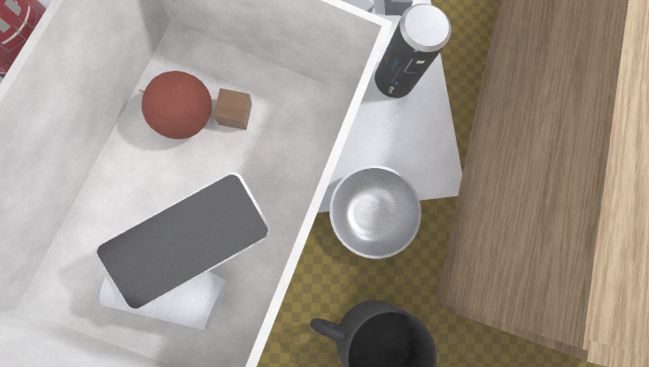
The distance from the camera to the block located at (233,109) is 0.472 m.
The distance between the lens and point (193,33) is 0.518 m.
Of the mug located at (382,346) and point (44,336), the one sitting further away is the mug located at (382,346).
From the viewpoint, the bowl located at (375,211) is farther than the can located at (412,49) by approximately 0.093 m.
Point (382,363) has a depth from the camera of 0.471 m.
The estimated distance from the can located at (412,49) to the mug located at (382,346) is 0.328 m.
